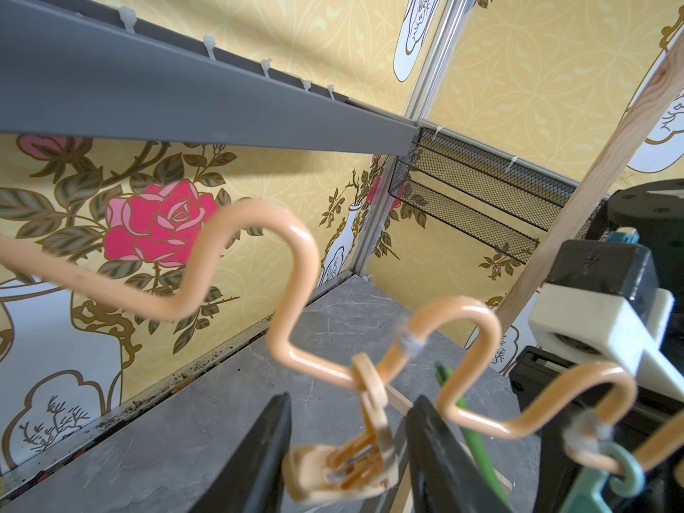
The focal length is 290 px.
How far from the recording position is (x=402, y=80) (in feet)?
1.935

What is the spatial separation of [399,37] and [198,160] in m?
0.429

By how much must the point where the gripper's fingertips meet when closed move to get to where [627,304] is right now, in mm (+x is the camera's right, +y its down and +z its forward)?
(105, -31, 9)

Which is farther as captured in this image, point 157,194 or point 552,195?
point 552,195

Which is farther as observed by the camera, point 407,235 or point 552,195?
point 407,235

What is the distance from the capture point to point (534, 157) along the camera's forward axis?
597mm

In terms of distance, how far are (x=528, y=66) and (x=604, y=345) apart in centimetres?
66.7

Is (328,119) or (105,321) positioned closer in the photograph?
(328,119)

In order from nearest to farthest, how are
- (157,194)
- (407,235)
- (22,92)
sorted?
(22,92)
(157,194)
(407,235)

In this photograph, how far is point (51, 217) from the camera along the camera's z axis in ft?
0.773

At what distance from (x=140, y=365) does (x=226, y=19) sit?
39.9 cm

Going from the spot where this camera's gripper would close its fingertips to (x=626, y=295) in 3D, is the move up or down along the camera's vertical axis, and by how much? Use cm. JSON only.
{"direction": "up", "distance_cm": 3.4}

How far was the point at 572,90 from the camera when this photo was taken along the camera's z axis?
0.540 metres

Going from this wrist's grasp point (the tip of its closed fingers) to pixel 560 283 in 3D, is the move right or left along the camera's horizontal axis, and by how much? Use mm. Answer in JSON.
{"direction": "right", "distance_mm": 95}

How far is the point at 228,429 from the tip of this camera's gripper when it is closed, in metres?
0.375

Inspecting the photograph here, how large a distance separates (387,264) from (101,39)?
2.565 feet

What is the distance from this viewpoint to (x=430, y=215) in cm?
73.5

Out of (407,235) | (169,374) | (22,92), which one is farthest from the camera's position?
(407,235)

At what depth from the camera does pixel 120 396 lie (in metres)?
0.384

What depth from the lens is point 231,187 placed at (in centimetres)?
36.9

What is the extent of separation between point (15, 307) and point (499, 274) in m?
0.789

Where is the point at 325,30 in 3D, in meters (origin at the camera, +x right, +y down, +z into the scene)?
(-0.022, -0.280, 0.371)

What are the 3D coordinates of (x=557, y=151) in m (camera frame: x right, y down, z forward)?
(0.439, -0.201, 0.575)

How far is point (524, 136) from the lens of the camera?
597 mm

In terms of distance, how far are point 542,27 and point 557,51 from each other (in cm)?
5.3

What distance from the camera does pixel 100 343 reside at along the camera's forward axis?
32.5cm

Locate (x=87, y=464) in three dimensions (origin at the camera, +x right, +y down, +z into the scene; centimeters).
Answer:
(-27.7, 21.2, 32.0)
